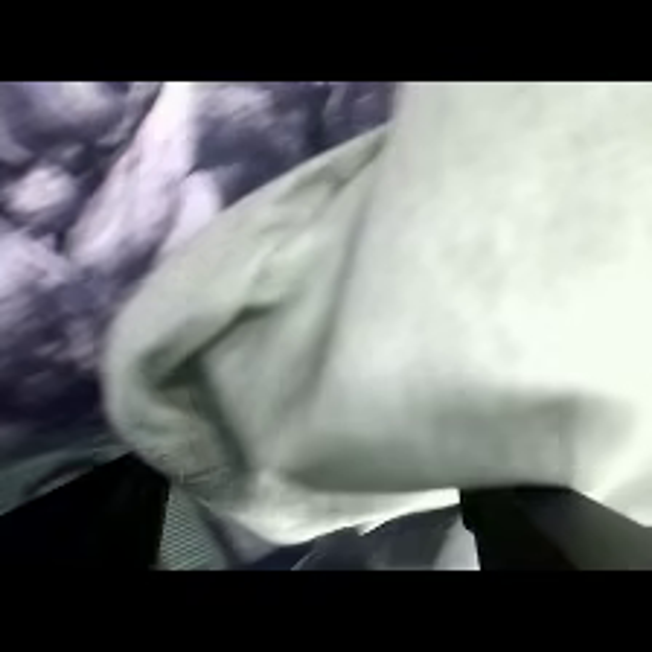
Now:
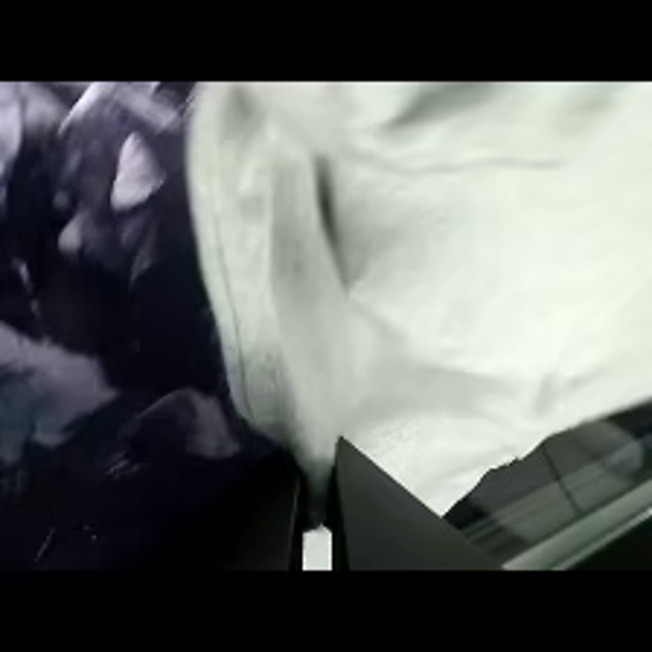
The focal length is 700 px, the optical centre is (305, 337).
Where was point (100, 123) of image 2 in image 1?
out of view
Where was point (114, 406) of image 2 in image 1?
out of view
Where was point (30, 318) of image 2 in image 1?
out of view
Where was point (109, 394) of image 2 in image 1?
out of view
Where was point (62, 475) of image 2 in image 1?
out of view
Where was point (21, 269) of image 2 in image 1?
out of view
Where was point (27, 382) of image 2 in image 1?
out of view
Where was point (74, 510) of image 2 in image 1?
out of view
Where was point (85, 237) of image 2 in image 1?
out of view
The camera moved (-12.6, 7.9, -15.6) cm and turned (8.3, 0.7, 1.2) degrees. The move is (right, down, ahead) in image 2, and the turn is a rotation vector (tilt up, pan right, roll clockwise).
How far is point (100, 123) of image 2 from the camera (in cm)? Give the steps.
Same point in image 1: out of view, so can't triangulate
Depth ≈ 19.8 cm
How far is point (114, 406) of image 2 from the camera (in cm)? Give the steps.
Same point in image 1: out of view, so can't triangulate
Depth ≈ 25.0 cm
